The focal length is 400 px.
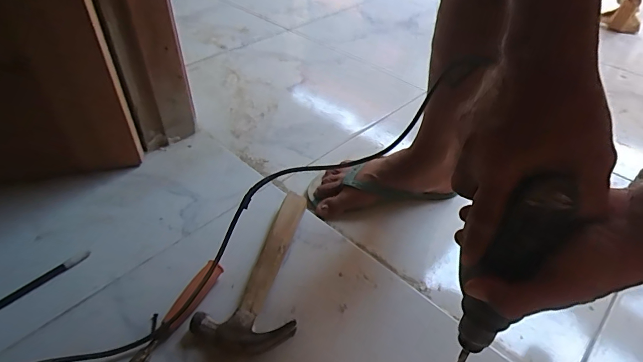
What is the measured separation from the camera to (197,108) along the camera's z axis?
80.7cm

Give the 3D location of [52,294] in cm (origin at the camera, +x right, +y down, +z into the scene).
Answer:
(-36.3, 15.4, 52.8)

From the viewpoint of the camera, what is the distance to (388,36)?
1.167m

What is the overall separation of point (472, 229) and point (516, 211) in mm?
37

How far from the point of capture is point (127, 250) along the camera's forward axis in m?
0.583

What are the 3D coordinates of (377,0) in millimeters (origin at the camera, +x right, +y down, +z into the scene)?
(202, -651, 1434)

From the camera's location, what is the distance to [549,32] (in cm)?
28.2

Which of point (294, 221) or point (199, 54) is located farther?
point (199, 54)

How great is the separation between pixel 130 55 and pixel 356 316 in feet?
1.790

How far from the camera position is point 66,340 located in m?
0.492

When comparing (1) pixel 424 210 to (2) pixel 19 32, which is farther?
(1) pixel 424 210

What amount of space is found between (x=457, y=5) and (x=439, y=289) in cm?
37.2

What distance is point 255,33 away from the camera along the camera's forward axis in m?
1.181

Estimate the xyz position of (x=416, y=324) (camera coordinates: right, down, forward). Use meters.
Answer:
(0.123, 0.187, 0.520)

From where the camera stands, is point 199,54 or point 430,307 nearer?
point 430,307

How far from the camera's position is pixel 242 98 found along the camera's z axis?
2.999ft

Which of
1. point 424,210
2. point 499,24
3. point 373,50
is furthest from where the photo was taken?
point 373,50

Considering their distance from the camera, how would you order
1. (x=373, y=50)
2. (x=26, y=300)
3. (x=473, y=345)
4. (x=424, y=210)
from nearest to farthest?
(x=473, y=345) → (x=26, y=300) → (x=424, y=210) → (x=373, y=50)

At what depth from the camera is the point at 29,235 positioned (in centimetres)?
58.8

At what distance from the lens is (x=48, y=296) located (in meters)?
0.526

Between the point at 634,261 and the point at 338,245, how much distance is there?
376 mm

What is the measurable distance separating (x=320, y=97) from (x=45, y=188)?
580mm
